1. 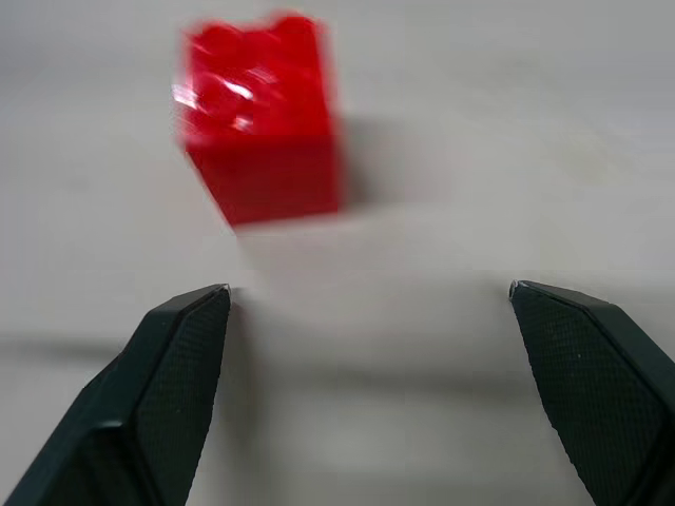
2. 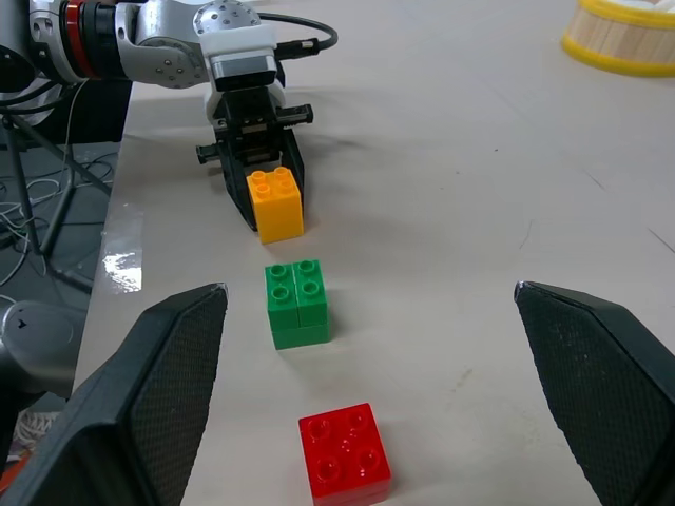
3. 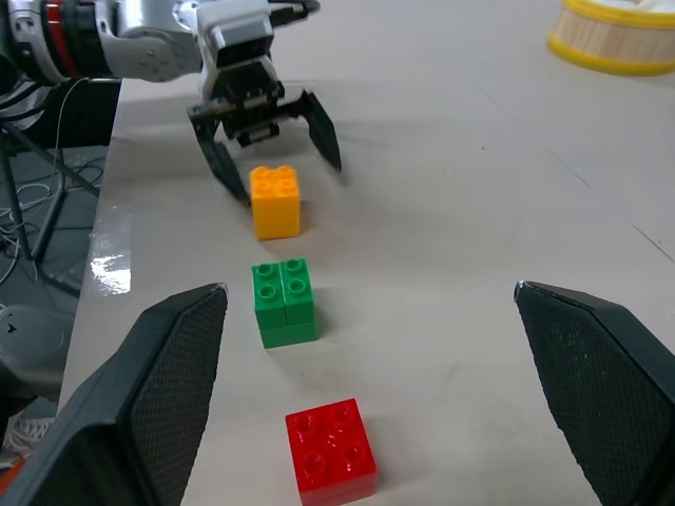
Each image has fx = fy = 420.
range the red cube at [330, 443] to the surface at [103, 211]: 25.9 cm
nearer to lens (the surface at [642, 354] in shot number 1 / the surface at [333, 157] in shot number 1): the surface at [642, 354] in shot number 1
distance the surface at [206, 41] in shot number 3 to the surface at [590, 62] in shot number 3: 48.0 cm
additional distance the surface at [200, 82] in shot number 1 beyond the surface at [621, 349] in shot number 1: 2.1 cm
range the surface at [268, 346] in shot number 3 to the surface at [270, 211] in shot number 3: 9.1 cm
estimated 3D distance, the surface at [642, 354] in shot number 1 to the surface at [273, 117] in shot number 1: 7.6 cm
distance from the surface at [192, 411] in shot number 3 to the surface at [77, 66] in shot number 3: 34.1 cm
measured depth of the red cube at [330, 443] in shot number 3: 16.5 cm
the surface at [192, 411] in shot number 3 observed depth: 7.6 cm
